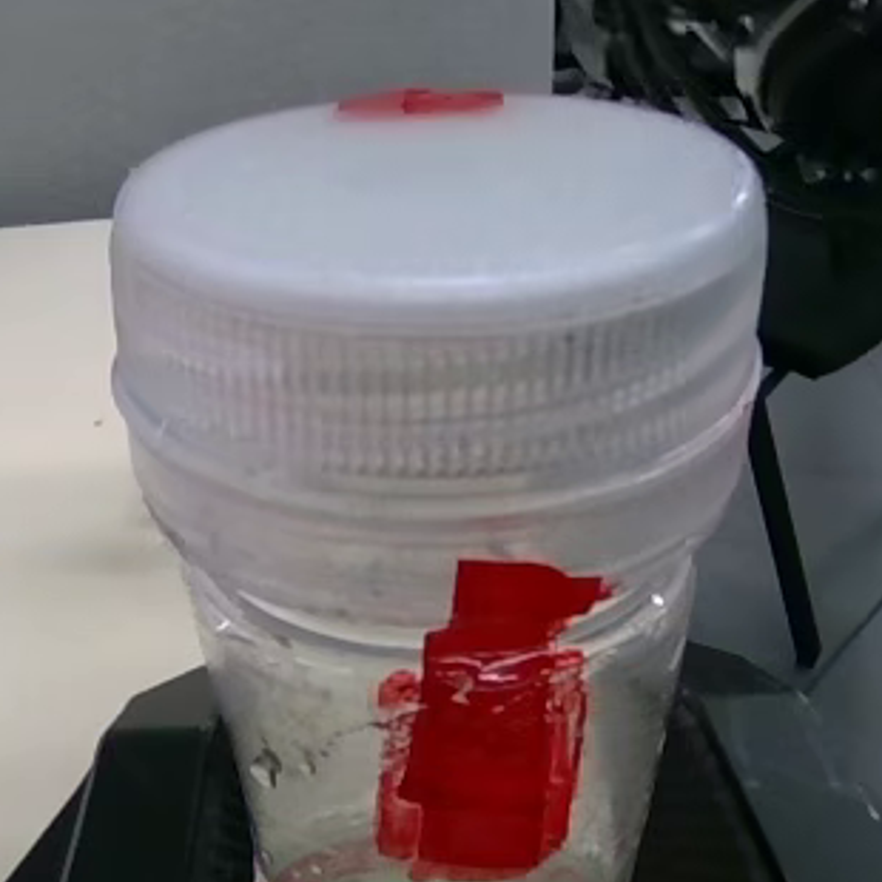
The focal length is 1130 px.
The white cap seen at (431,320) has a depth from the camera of 53 mm.
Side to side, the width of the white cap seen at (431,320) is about 35 mm.
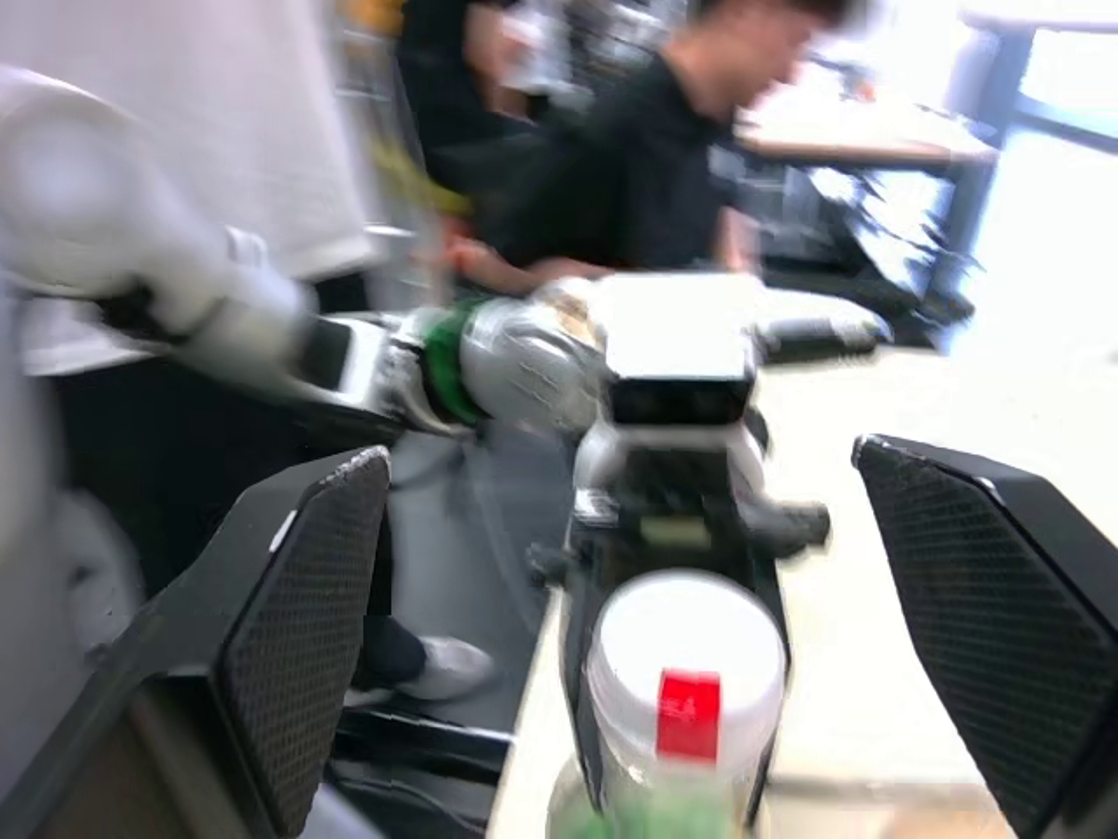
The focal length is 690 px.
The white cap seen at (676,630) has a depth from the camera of 134 mm.
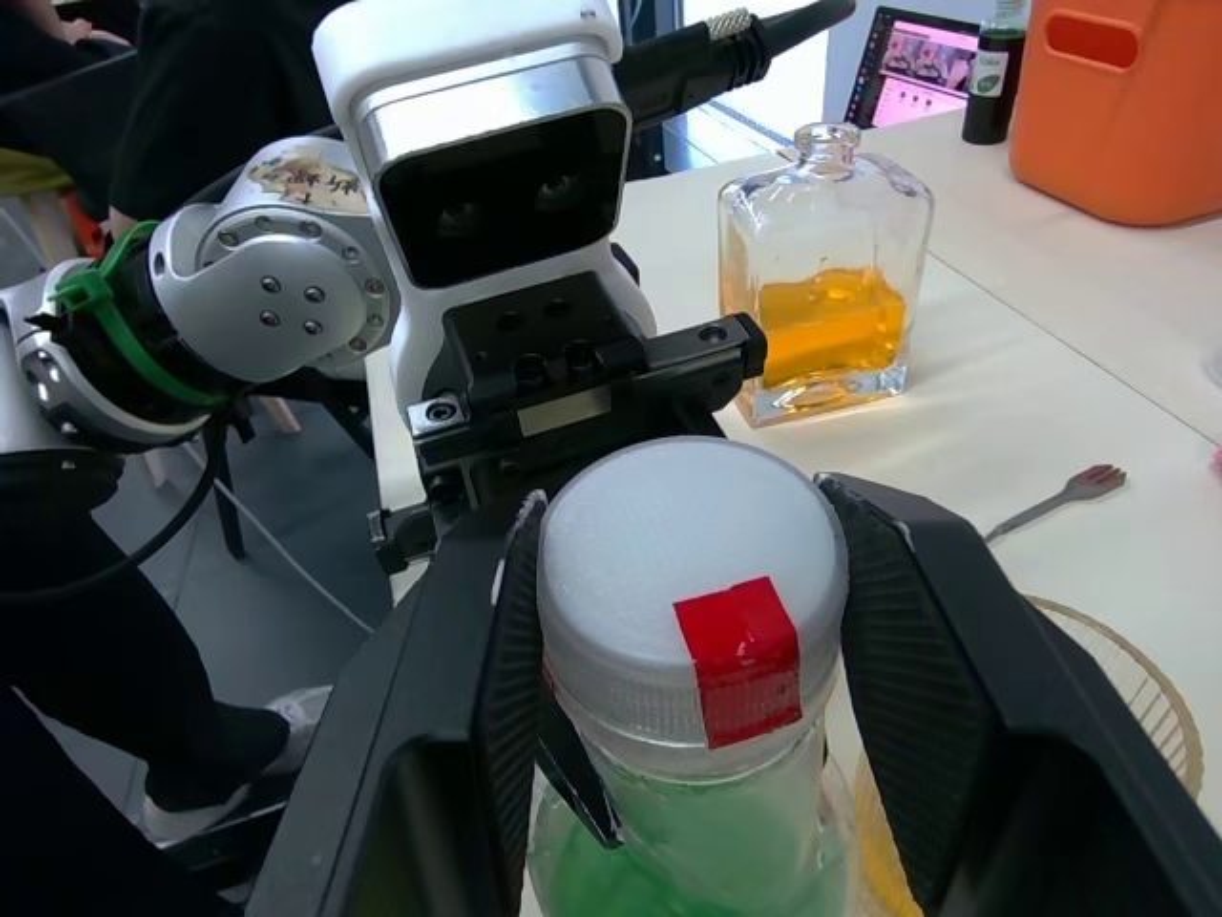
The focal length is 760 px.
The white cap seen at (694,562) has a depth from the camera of 83 mm.
